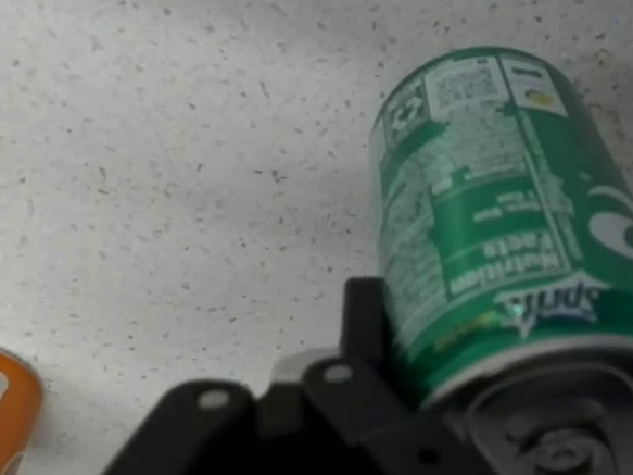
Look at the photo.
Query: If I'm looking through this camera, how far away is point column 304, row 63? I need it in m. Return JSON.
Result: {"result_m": 0.27}
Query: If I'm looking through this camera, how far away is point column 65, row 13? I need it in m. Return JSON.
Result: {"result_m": 0.26}
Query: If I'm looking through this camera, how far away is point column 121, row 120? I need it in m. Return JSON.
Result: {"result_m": 0.28}
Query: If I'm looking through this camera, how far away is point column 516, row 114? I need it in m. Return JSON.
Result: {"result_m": 0.16}
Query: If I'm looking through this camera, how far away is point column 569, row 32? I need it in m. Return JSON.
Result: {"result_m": 0.26}
